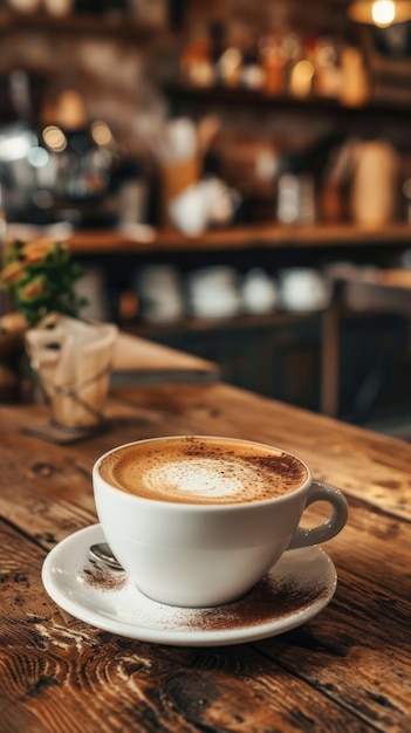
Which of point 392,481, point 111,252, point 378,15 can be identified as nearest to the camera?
point 392,481

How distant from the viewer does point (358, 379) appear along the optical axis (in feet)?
14.0

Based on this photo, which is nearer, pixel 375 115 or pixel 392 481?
pixel 392 481

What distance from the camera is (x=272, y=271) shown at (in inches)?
176

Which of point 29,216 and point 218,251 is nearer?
point 29,216

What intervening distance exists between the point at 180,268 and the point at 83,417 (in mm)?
3063

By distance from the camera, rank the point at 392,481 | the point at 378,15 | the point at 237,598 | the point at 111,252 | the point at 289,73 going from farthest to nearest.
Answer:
the point at 289,73 > the point at 111,252 > the point at 378,15 > the point at 392,481 > the point at 237,598

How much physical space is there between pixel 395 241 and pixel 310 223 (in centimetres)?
48

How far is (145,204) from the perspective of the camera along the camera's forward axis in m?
3.91

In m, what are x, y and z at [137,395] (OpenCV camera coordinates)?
(-0.11, 0.05, 1.39)

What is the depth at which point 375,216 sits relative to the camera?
4562 millimetres

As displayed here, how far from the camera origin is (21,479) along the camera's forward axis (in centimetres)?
99

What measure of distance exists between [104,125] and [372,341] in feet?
5.50

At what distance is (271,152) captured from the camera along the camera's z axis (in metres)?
4.57

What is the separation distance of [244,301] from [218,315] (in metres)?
0.18

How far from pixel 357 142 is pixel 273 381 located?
5.29 feet

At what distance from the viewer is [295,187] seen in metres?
4.28

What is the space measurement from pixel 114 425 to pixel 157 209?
2.91m

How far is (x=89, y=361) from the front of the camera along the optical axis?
1118 millimetres

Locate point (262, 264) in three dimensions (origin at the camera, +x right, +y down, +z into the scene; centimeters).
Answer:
(29, -52, 443)

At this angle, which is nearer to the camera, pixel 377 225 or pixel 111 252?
pixel 111 252

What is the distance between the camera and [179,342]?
3.70 m

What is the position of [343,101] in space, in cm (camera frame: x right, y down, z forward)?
(71, -136, 443)
